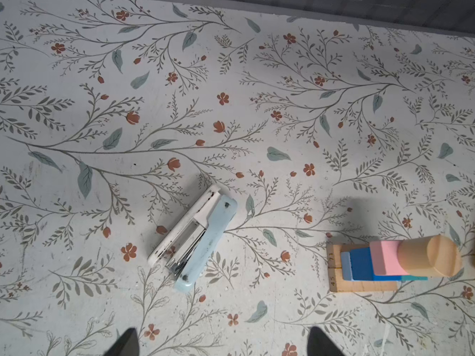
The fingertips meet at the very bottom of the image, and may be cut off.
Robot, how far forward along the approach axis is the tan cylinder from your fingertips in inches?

3.4 in

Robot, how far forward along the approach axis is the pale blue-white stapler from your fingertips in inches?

5.3 in

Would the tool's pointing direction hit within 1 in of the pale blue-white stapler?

no

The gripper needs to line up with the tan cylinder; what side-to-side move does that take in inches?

right 6.5 in

